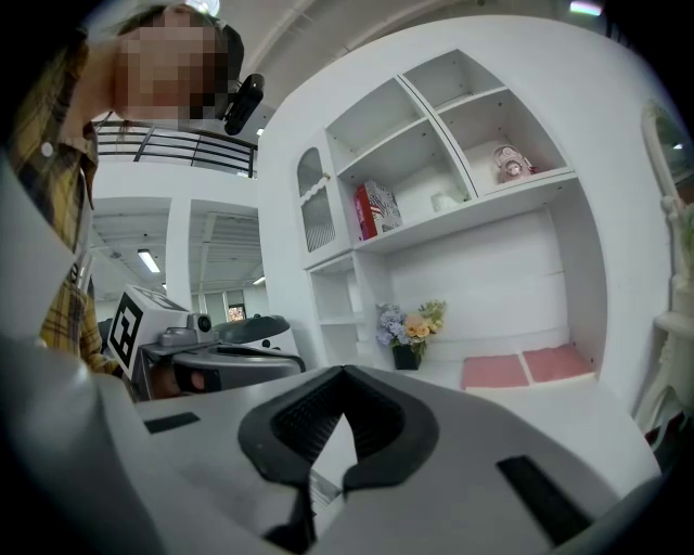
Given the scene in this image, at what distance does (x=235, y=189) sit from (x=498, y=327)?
2.491 m

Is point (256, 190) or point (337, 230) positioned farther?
point (256, 190)

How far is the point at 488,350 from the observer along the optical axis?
0.466 metres

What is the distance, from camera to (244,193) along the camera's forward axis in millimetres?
1616

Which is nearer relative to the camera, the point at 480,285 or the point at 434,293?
the point at 480,285

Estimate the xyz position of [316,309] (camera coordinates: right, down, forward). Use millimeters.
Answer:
(-141, 118, 709)

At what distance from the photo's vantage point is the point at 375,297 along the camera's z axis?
0.599 meters

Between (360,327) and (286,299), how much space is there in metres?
0.765

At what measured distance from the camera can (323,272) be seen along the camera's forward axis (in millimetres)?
768

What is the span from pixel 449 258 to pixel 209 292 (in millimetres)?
6156

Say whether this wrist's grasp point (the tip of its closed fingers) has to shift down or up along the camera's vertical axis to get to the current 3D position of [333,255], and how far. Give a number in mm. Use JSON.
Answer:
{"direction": "up", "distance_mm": 155}

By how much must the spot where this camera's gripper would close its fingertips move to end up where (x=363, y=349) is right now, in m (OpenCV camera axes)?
(0.090, 0.304, 0.729)

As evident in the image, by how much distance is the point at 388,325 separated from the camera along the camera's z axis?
0.533 metres

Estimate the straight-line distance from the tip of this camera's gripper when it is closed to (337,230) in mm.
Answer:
524

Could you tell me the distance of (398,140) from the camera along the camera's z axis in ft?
1.388

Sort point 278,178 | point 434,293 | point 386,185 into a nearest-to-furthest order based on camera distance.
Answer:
point 434,293, point 386,185, point 278,178

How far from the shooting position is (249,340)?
2.565ft

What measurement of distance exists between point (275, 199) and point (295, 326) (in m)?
1.163

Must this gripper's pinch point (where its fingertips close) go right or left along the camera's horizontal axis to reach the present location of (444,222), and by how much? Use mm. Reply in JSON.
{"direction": "right", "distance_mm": 280}

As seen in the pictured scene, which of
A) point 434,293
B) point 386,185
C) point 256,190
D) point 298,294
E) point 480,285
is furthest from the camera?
point 256,190

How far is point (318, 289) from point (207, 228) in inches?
87.90

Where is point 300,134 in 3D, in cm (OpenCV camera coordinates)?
(-39.3, -123.4, 106.5)

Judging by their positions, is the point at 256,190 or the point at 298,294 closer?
the point at 298,294

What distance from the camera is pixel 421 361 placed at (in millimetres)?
606

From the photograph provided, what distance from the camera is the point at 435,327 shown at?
1.532 feet

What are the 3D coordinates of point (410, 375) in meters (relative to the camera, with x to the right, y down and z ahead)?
(0.232, 0.346, 0.542)

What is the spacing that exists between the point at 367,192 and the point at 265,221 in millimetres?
1391
